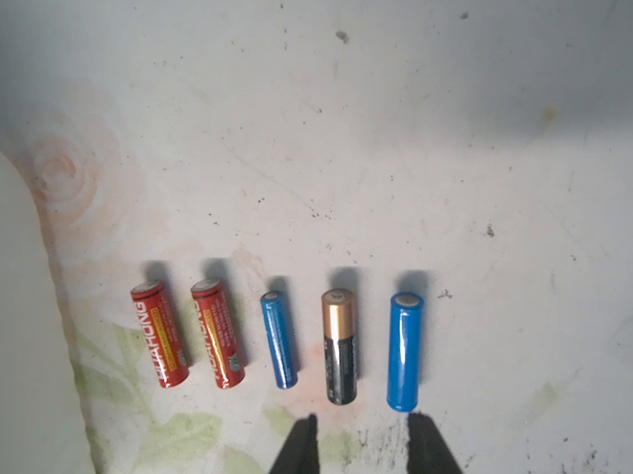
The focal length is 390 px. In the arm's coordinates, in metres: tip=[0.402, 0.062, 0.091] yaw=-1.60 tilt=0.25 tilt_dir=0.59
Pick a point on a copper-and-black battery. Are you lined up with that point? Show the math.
Copper-and-black battery: pixel (338, 301)
Spot straight below the gripper: (377, 283)
Offset right in the picture ≈ -0.016 m
Offset up in the picture ≈ -0.004 m
Picture right, in the arm's axes = (cos(yaw), sin(yaw)) = (cos(-1.60), sin(-1.60)) = (-0.029, -1.000)
Picture up, in the arm's axes = (-sin(yaw), cos(yaw)) = (1.000, -0.029)
Move = offset right * picture right + offset up * picture up = -0.016 * (-0.029, -1.000) + (-0.004) * (1.000, -0.029) = (-0.004, 0.016) m
Target = tip + move = (0.402, 0.062) + (-0.004, 0.016) = (0.398, 0.078) m
Distance to move = sqrt((-0.004)^2 + 0.016^2) = 0.016 m
Lined up (within 0.02 m)? 0.016 < 0.02, so yes
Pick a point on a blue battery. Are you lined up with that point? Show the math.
Blue battery: pixel (407, 306)
Spot straight below the gripper: (377, 283)
Offset right in the picture ≈ 0.013 m
Offset up in the picture ≈ -0.004 m
Picture right, in the arm's axes = (cos(yaw), sin(yaw)) = (cos(-1.60), sin(-1.60)) = (-0.029, -1.000)
Picture up, in the arm's axes = (-sin(yaw), cos(yaw)) = (1.000, -0.029)
Move = offset right * picture right + offset up * picture up = 0.013 * (-0.029, -1.000) + (-0.004) * (1.000, -0.029) = (-0.004, -0.013) m
Target = tip + move = (0.402, 0.062) + (-0.004, -0.013) = (0.398, 0.049) m
Distance to move = sqrt((-0.004)^2 + (-0.013)^2) = 0.014 m
Lined up (within 0.02 m)? 0.014 < 0.02, so yes
